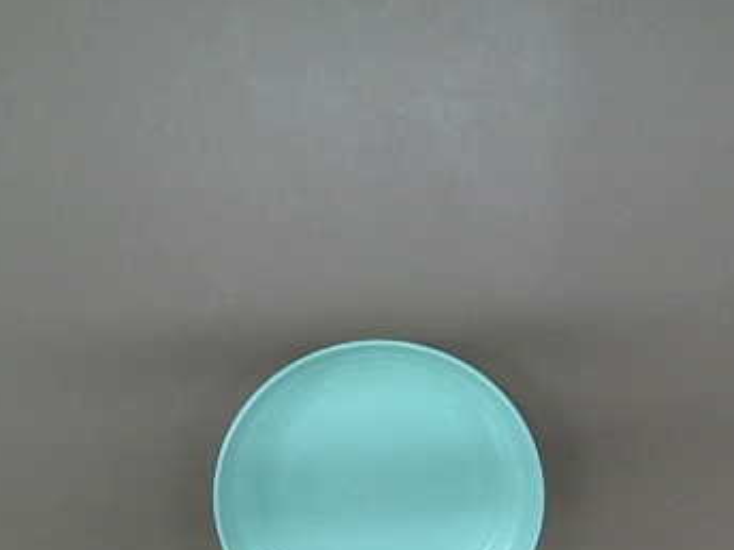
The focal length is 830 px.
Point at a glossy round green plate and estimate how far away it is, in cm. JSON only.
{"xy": [380, 480], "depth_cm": 51.2}
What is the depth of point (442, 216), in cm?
48.8
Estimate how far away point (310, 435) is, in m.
0.51
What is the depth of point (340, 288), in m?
0.49
